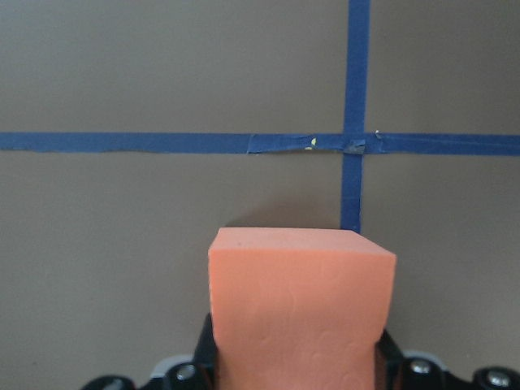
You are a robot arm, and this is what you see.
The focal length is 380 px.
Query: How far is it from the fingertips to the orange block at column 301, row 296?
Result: Around 4.3 centimetres, I'd say.
